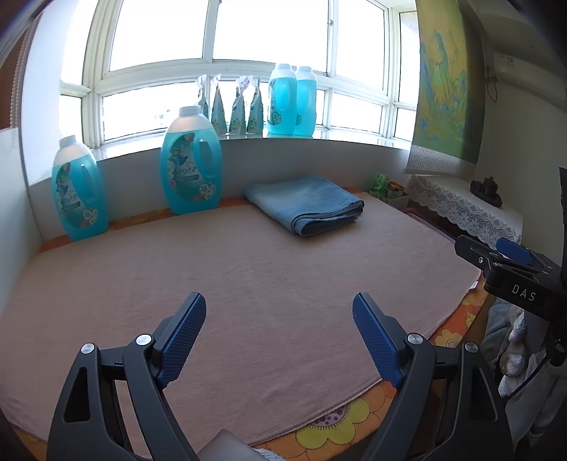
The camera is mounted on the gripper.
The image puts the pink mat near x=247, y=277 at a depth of 34.6cm.
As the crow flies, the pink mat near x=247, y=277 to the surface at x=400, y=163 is 96.8cm.
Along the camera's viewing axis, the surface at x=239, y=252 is 40.6cm out.
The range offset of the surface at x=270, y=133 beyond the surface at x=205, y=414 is 58.7cm.
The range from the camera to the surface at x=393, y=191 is 81.2cm.
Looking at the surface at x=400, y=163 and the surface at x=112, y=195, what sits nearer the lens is the surface at x=112, y=195.
